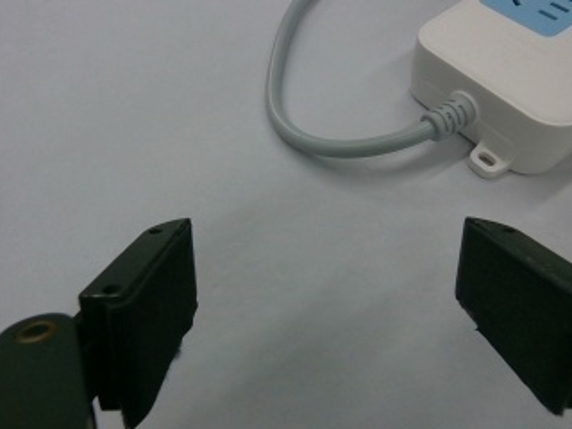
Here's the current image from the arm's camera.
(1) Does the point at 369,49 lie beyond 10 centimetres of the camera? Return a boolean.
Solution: True
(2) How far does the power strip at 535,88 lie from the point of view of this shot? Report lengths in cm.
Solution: 12.8 centimetres.
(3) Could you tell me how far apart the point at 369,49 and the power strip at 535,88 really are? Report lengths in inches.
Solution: 3.4 inches.
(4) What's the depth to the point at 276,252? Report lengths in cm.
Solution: 14.5 centimetres.
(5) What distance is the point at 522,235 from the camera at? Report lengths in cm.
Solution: 8.4 centimetres.
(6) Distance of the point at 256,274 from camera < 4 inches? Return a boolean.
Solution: False
